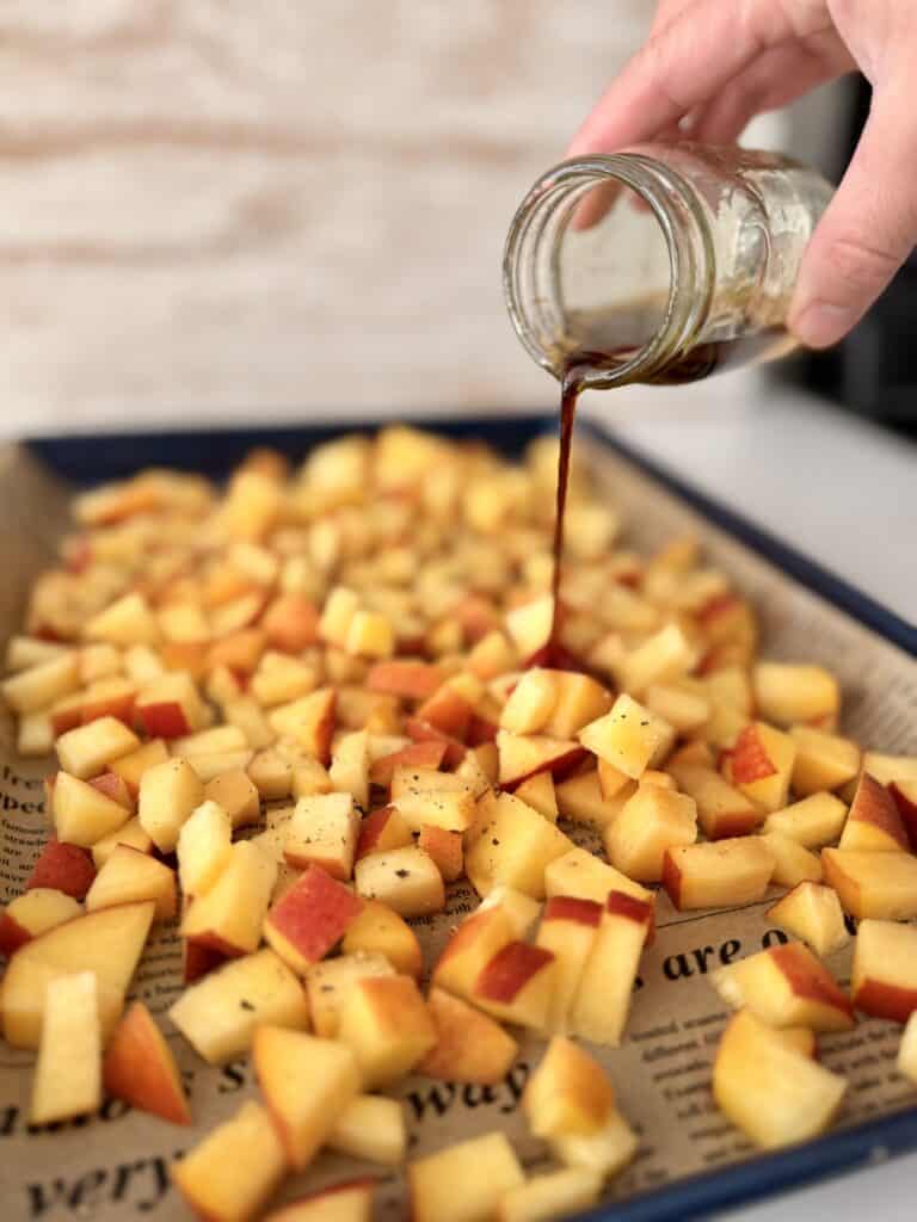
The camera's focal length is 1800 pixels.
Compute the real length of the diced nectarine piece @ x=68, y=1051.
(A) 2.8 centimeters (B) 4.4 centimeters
A
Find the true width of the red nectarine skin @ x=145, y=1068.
1.4 centimeters
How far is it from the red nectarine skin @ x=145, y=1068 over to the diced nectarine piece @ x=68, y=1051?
1.5 centimeters
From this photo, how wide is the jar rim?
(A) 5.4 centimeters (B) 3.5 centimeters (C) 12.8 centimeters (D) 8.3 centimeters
A
